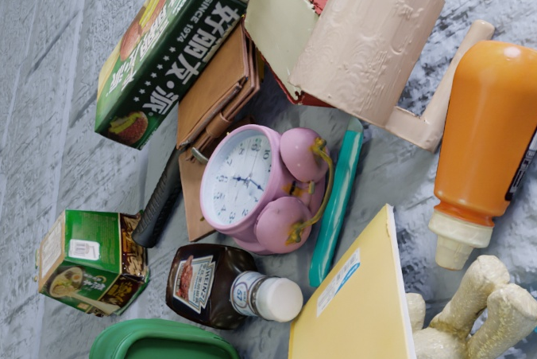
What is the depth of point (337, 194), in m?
0.61
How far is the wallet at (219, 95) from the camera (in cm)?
76.0
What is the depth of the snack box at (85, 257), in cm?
91.9
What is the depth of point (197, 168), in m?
0.76
